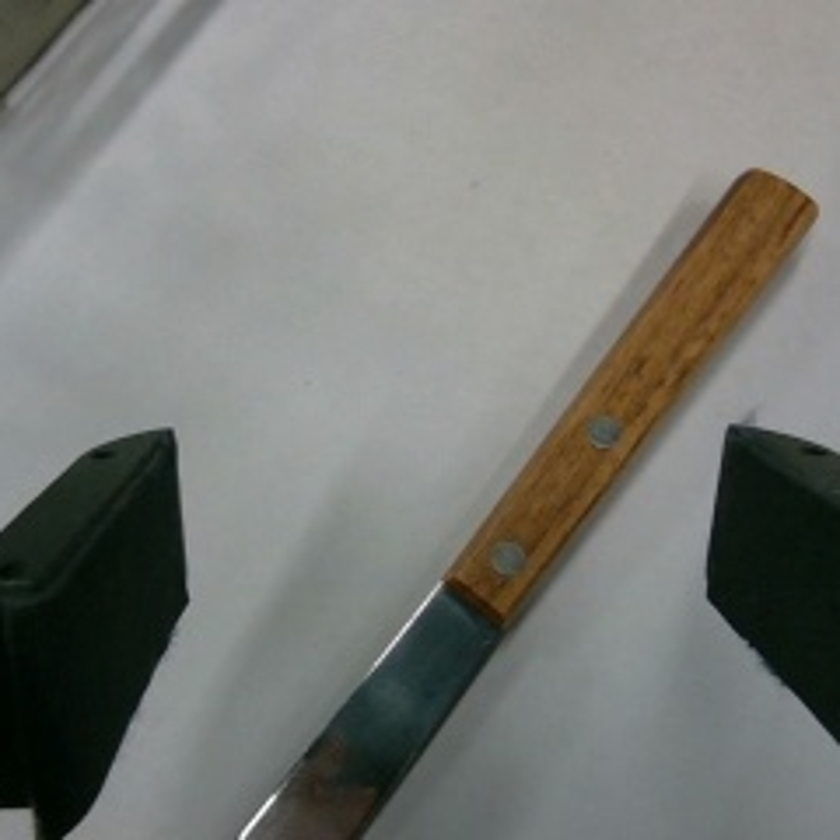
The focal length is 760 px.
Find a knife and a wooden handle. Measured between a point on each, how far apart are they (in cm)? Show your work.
Knife: at (348, 771), depth ≈ 11.9 cm
Wooden handle: at (757, 225), depth ≈ 14.0 cm
Difference in the image plane ≈ 11.8 cm
Depth difference = 14.0 - 11.9 = 2.1 cm
Straight-line distance = sqrt(difference in the image plane^2 + depth difference^2) = sqrt(11.8^2 + 2.1^2) = 12.0 cm
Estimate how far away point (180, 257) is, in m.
0.155
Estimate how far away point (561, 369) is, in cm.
14.5
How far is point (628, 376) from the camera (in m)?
0.133
